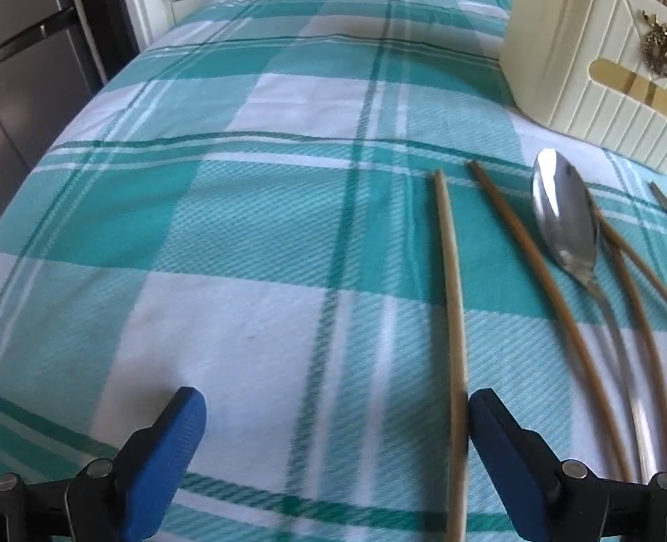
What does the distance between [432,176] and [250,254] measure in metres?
0.097

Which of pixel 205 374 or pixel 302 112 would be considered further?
pixel 302 112

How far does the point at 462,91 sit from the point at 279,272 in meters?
0.193

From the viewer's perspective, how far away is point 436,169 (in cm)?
17.7

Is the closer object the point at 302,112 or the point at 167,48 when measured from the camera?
the point at 302,112

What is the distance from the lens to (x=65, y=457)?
0.098 m

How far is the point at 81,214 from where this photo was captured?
16.7 cm

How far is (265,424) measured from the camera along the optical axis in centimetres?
11.0

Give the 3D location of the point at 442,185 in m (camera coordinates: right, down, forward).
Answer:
(0.052, -0.041, 0.168)

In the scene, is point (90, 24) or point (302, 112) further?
point (90, 24)

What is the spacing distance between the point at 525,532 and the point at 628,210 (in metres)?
0.199

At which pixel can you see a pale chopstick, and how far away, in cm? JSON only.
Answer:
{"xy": [452, 317], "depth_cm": 13.0}

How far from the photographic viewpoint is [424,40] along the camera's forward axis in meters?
0.287

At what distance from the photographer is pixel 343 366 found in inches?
4.77

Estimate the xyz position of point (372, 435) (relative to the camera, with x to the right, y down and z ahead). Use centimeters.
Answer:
(1.2, 5.2, 10.8)

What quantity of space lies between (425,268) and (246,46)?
10.66 inches

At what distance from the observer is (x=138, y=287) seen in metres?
0.140

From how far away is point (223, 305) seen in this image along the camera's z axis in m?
0.135

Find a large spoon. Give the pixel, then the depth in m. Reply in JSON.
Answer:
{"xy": [568, 228], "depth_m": 0.142}
